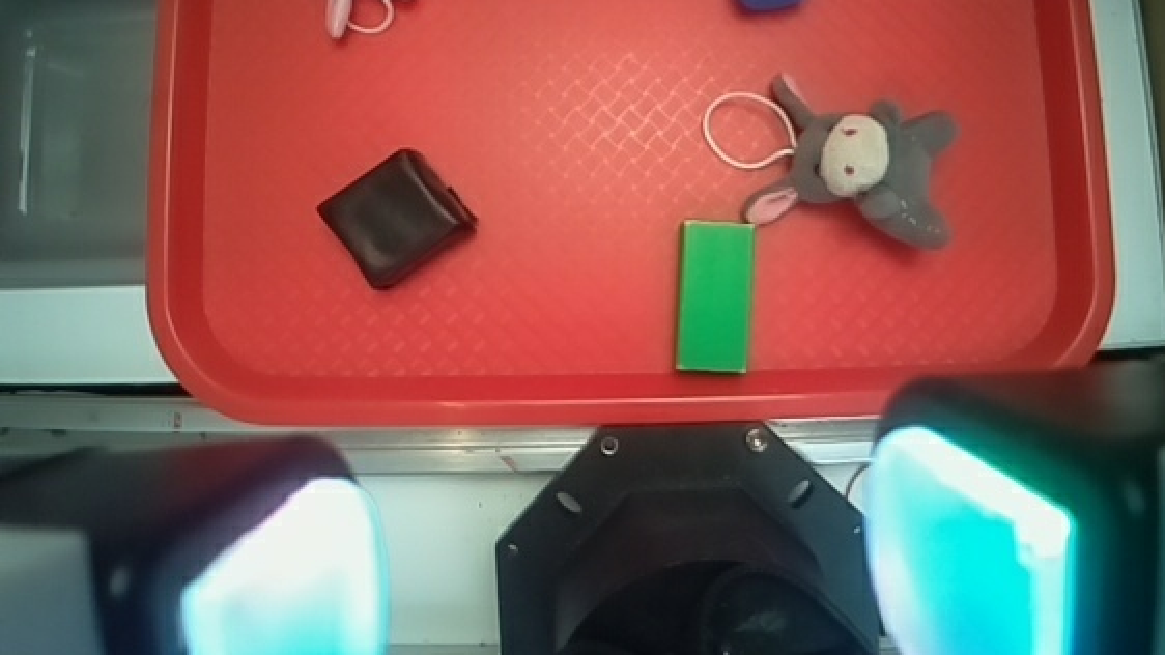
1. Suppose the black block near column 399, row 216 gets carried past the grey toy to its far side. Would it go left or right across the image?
right
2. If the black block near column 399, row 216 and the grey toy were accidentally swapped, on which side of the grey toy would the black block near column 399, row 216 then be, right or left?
right
